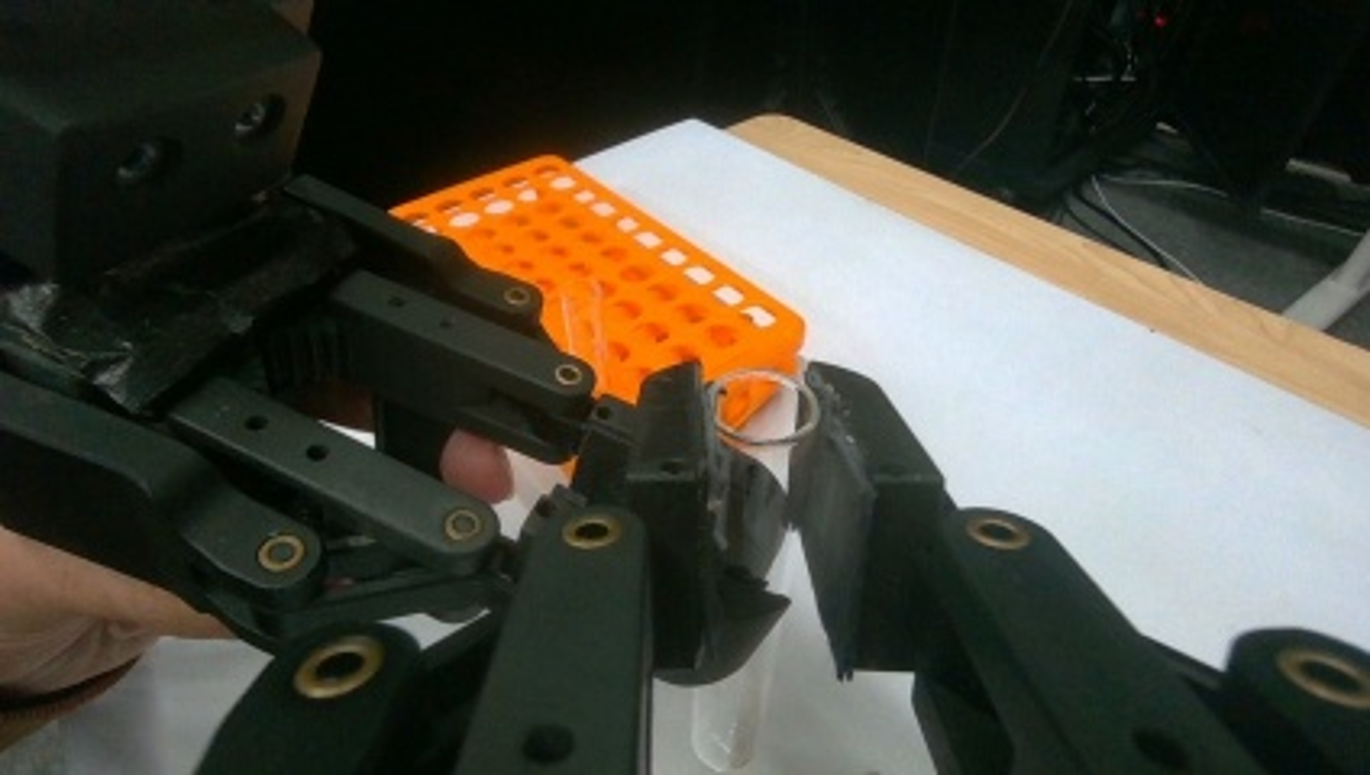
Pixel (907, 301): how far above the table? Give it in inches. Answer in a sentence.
It's 0.0 in up.

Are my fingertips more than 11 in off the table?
Nope.

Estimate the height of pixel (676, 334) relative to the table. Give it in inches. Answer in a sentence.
Its height is 1.8 in.

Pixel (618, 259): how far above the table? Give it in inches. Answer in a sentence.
It's 1.7 in up.

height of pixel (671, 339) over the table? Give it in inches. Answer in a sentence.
Its height is 1.8 in.

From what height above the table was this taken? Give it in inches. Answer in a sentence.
The camera is at 9.8 in.

